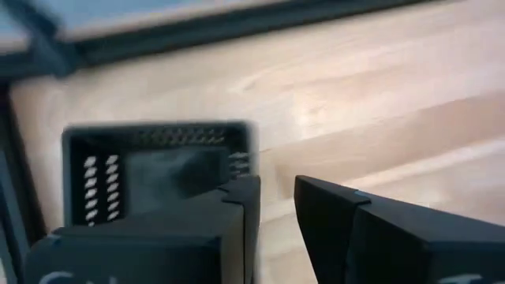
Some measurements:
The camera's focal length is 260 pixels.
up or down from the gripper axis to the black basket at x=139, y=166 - Down.
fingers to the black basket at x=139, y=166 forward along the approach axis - 0.10 m.
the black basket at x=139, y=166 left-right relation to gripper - Left.
